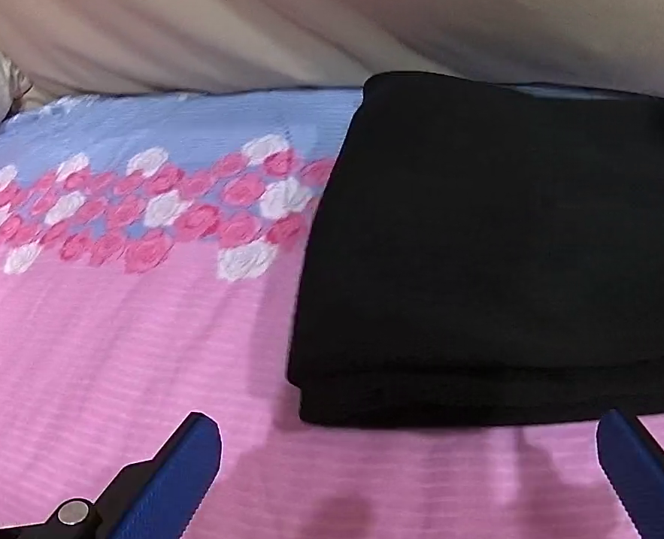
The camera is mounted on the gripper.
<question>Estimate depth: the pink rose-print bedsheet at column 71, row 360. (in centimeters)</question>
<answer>23.5 centimeters</answer>
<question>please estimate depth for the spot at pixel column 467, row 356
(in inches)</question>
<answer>6.5 inches</answer>
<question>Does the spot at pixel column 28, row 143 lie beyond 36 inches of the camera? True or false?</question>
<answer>false</answer>
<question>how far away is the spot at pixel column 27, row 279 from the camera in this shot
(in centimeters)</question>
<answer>28.6 centimeters</answer>
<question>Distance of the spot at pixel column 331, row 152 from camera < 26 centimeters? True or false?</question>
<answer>false</answer>
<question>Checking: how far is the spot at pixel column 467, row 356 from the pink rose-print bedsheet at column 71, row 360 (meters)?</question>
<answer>0.217 meters</answer>
